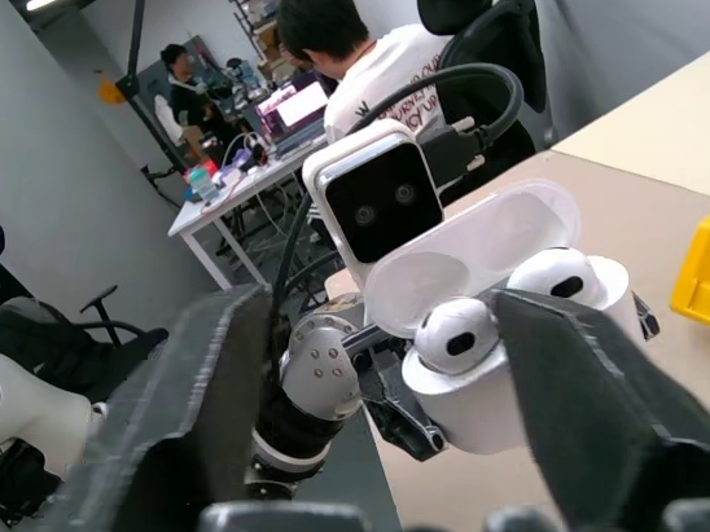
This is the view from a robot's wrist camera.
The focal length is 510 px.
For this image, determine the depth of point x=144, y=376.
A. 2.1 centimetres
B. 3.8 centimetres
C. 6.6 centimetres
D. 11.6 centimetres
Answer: C. 6.6 centimetres
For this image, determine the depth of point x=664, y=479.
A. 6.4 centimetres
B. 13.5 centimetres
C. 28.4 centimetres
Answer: A. 6.4 centimetres
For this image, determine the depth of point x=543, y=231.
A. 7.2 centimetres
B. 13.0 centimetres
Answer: B. 13.0 centimetres
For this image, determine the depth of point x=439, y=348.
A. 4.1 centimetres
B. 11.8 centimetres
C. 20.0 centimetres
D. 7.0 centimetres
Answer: B. 11.8 centimetres
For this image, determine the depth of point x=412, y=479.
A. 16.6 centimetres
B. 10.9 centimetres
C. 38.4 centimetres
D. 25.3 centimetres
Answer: C. 38.4 centimetres
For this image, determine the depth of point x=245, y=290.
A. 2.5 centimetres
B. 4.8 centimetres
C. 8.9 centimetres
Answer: C. 8.9 centimetres
